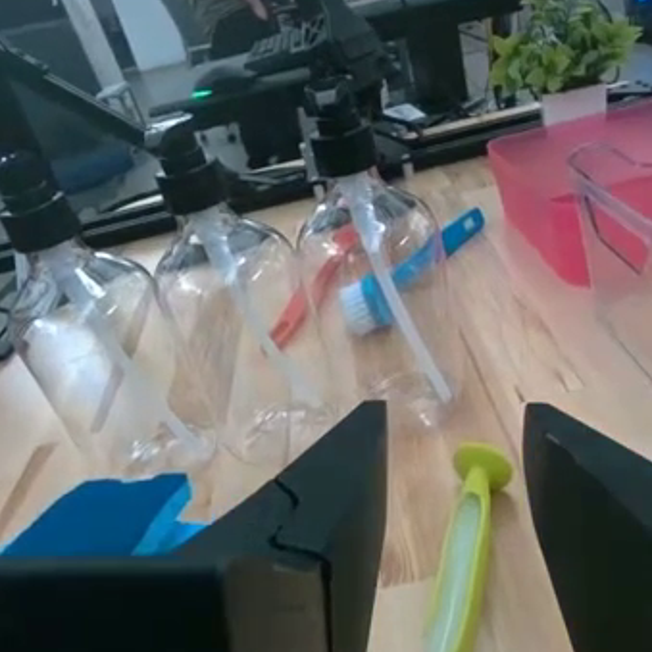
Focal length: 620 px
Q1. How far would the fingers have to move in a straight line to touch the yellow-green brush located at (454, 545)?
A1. Distance is 7.1 inches.

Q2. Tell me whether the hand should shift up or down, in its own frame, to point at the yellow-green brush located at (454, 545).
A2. The gripper should go down.

